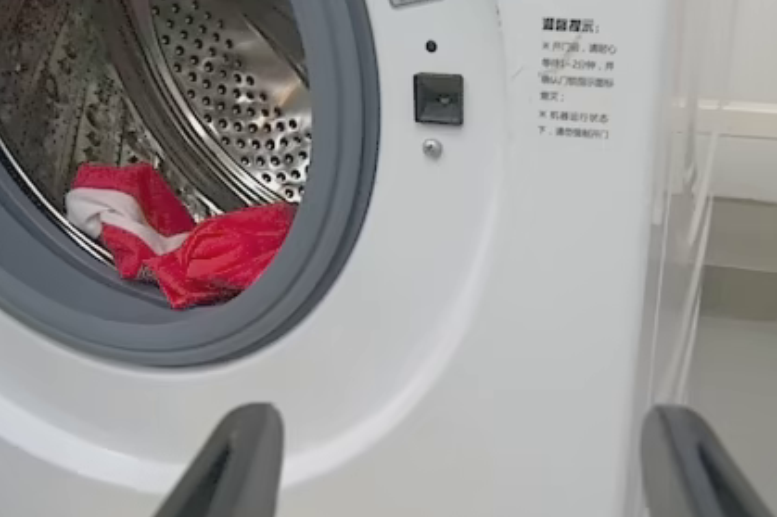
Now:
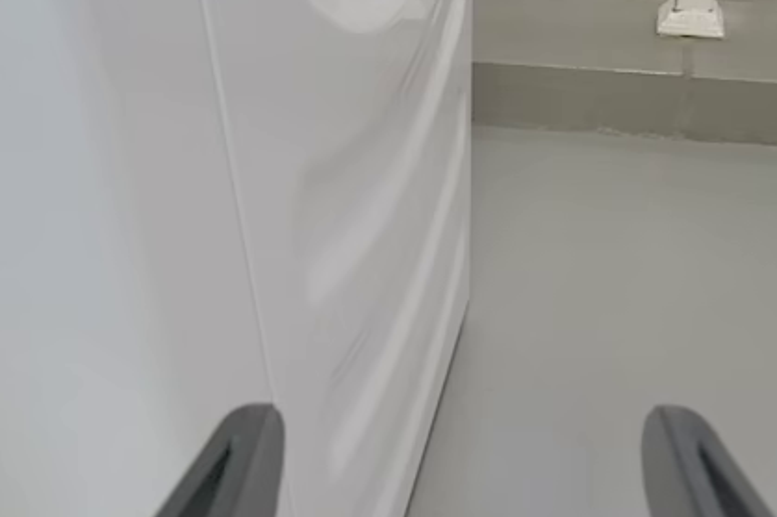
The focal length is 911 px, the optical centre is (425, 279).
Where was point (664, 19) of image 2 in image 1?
out of view
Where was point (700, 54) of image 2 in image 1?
out of view
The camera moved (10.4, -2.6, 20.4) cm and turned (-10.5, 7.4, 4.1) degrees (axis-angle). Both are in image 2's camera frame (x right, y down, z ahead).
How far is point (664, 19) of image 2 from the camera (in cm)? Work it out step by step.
Match in image 1: out of view, so can't triangulate
Estimated depth ≈ 97.6 cm
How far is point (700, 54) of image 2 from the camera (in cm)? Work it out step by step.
Match in image 1: out of view, so can't triangulate
Estimated depth ≈ 95.9 cm
